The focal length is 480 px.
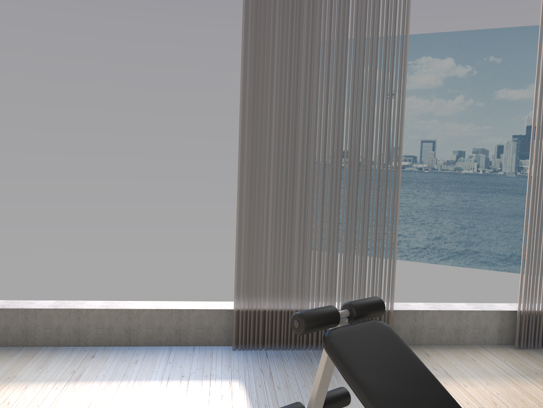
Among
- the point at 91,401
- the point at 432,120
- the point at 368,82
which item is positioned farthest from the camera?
the point at 432,120

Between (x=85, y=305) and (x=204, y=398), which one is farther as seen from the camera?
(x=85, y=305)

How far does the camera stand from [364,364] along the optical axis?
1639 millimetres

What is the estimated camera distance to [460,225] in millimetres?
30546

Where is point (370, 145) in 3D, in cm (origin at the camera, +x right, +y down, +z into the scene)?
(67, -39, 324)

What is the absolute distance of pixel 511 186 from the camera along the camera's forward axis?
2920 centimetres

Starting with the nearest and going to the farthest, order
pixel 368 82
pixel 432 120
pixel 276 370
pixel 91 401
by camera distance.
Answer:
pixel 91 401, pixel 276 370, pixel 368 82, pixel 432 120

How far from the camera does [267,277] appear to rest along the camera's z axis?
3.26m

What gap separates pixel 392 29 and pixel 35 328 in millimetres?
3091

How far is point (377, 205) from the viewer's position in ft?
10.8

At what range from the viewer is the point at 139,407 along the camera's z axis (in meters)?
2.49

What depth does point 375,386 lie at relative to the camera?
157 centimetres

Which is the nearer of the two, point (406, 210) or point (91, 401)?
point (91, 401)

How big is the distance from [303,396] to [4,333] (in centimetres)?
203

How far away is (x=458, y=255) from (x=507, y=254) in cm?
282

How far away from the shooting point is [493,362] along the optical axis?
10.6 ft

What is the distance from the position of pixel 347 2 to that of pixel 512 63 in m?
30.0

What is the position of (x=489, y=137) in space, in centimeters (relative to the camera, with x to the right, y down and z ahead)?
(1334, -404, 2953)

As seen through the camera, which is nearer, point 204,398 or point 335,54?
point 204,398

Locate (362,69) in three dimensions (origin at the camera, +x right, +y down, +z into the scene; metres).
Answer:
(0.61, -0.90, 3.21)

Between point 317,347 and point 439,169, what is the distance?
97.0 feet

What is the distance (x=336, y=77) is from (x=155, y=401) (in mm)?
2248

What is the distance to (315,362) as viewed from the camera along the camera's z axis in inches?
123
